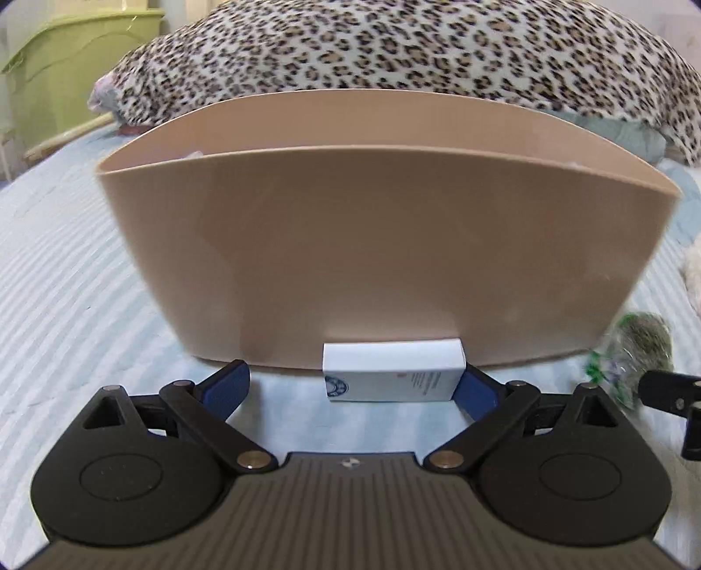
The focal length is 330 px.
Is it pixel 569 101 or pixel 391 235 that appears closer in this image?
pixel 391 235

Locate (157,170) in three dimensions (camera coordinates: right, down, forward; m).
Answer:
(-0.060, -0.036, 0.083)

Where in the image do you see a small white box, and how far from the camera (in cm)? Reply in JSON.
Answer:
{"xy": [392, 372], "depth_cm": 12.7}

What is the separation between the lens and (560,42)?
0.35 meters

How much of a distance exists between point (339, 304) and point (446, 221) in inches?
1.93

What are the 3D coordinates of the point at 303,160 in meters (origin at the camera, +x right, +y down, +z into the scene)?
(-0.013, -0.034, 0.083)

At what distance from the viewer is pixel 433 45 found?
41.8cm

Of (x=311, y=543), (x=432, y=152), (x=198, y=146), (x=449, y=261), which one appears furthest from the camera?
(x=198, y=146)

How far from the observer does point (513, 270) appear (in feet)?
0.36

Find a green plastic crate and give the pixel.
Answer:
(66,79)

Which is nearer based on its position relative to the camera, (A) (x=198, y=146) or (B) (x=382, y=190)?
(B) (x=382, y=190)

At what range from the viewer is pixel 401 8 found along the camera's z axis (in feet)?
1.31

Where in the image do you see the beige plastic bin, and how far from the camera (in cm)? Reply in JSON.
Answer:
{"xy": [386, 246], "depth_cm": 10.2}

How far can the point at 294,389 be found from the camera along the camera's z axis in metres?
0.15

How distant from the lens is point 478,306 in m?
0.12

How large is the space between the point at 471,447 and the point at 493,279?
6.7 centimetres

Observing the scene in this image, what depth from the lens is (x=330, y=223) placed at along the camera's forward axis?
3.79 inches

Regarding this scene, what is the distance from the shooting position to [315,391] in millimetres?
151

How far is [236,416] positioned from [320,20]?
60.6 centimetres
